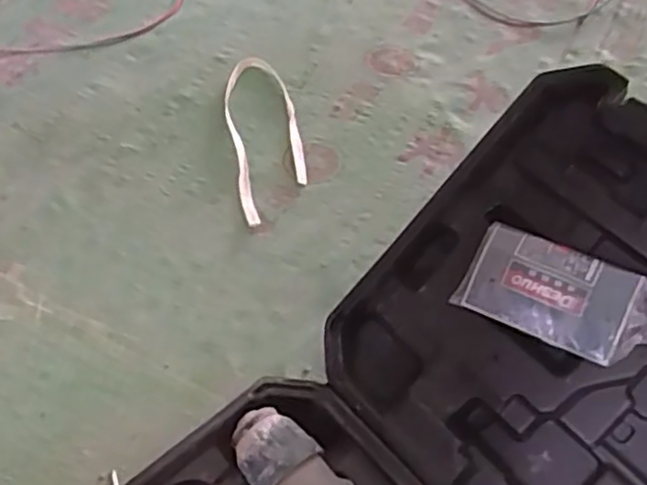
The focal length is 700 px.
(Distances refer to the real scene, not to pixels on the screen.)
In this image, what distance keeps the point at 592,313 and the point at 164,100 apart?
1.807ft

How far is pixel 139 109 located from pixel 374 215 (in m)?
0.31

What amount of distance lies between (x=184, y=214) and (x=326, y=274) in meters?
0.17

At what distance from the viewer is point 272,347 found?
665 millimetres

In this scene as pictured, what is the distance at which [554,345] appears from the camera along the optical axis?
20.54 inches

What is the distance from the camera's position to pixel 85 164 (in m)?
0.79

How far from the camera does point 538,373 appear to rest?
20.77 inches

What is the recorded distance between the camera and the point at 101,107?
0.84m

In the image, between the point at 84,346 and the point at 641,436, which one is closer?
the point at 641,436

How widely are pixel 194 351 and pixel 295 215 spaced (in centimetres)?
18.2

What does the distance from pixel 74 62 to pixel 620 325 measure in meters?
0.71

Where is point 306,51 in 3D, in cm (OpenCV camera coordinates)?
(-2.2, -24.4, 89.3)

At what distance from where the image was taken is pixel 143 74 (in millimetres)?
865

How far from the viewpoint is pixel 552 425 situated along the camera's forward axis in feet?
1.73

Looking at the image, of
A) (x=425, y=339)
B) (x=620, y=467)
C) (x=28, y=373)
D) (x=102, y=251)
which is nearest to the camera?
(x=620, y=467)

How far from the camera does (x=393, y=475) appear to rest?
528 mm

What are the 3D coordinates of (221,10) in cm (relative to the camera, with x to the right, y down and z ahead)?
(-14.0, -31.6, 95.2)

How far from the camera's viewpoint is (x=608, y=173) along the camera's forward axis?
0.55 m

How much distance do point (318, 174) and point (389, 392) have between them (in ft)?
0.93

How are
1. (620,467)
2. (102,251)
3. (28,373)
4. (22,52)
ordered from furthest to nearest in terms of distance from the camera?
(22,52) > (102,251) > (28,373) > (620,467)

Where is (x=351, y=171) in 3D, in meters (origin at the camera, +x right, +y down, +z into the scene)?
(0.032, -0.080, 0.785)

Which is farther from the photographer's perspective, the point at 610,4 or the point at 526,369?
the point at 610,4
